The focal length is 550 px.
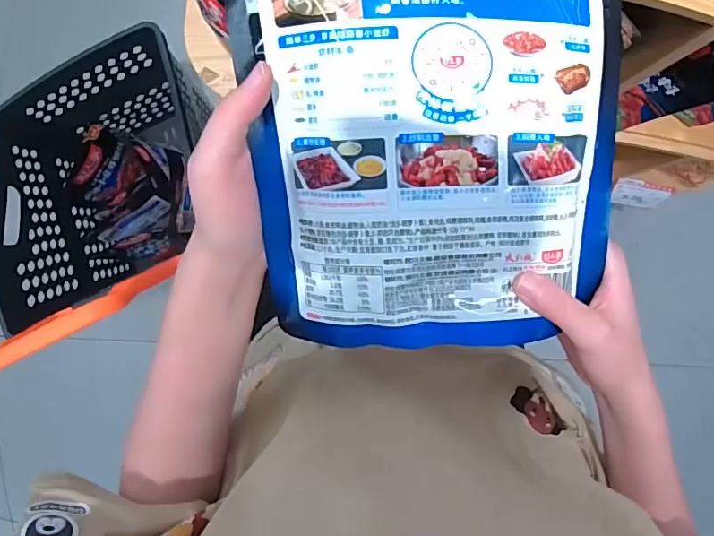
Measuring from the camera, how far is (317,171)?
247 mm

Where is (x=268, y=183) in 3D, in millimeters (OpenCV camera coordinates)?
(-41, -40, 254)

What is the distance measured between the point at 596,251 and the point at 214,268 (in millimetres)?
194

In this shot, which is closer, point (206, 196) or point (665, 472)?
point (206, 196)

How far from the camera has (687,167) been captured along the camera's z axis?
941mm

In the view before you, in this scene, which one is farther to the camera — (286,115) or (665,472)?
(665,472)

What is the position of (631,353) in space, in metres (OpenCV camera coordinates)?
(0.146, 0.041, 0.266)

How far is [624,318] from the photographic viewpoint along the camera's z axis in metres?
0.265

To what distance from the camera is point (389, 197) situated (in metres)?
0.244

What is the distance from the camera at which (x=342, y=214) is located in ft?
0.819

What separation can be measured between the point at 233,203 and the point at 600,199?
17.9 centimetres

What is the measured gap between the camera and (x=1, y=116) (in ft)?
2.856

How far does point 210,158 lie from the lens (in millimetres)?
220

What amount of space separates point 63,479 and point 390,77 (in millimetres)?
300

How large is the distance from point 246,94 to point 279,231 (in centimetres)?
7.8

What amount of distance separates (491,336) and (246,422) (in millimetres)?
183

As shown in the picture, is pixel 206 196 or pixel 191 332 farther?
pixel 191 332

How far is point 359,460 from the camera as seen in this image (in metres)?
0.248

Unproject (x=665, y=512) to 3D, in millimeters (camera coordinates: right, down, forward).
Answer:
(209, 155, 299)

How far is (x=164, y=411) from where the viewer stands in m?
0.297

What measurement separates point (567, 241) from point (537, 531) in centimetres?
13.8
